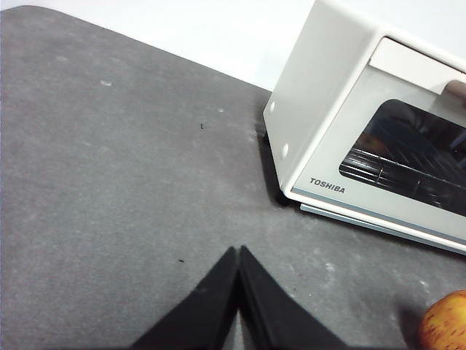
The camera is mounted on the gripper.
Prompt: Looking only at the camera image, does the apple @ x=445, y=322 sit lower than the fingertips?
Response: yes

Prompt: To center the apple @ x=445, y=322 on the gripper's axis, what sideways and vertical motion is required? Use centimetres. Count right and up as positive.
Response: +16.1, -12.8

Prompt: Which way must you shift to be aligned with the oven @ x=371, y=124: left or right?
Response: right

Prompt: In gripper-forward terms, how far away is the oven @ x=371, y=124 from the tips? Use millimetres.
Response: 201

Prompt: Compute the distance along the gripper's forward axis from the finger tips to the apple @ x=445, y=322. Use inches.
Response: 3.8

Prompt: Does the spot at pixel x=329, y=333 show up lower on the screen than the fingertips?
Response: yes

